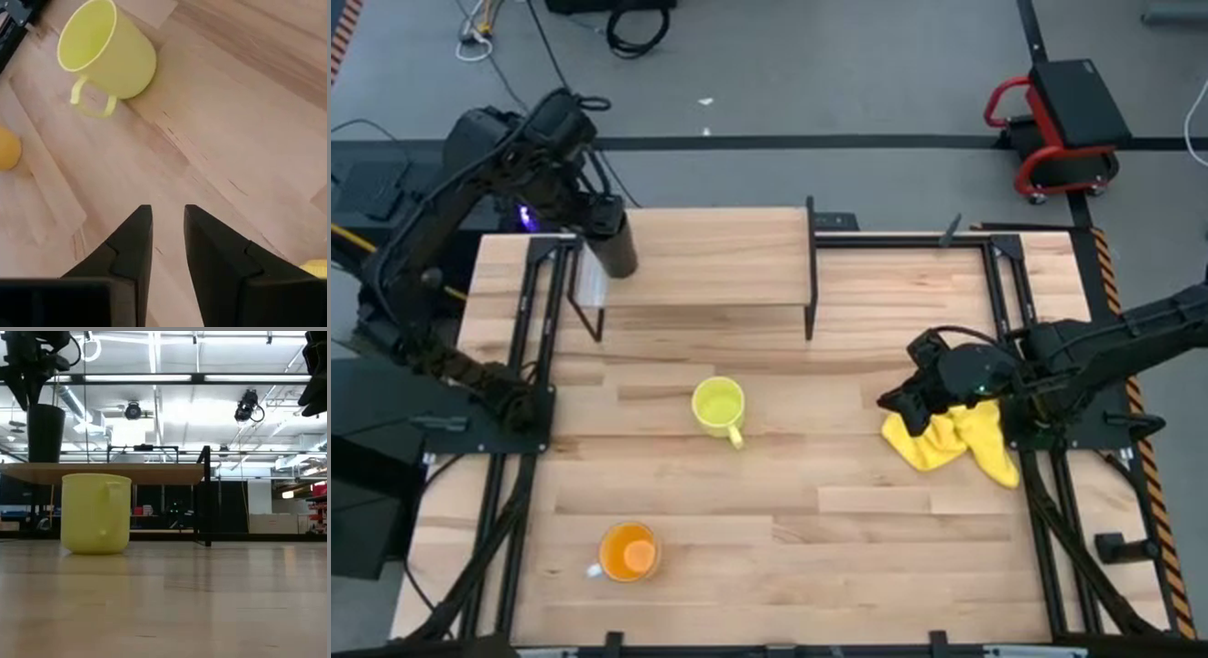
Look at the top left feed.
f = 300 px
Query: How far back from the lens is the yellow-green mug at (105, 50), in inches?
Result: Approximately 11 in.
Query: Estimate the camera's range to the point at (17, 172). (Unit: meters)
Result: Approximately 0.47 m.
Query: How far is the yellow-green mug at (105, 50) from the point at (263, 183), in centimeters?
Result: Approximately 20 cm.
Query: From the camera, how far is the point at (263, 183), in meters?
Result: Approximately 0.27 m.
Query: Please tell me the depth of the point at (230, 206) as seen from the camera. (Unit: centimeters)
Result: Approximately 28 cm.
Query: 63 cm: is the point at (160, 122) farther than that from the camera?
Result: No.
